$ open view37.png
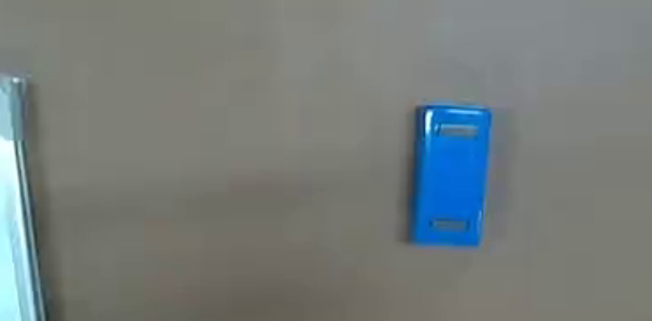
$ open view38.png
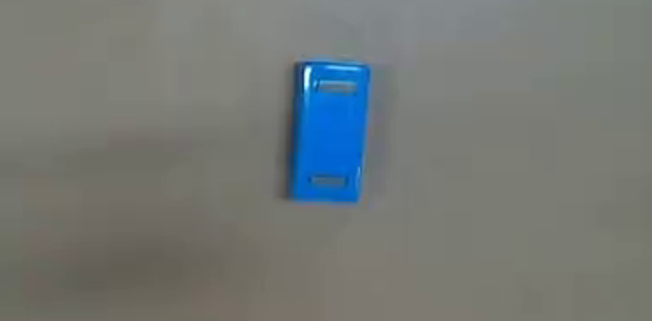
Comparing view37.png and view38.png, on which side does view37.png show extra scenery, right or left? left
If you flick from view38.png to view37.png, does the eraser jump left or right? right
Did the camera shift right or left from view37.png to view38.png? right
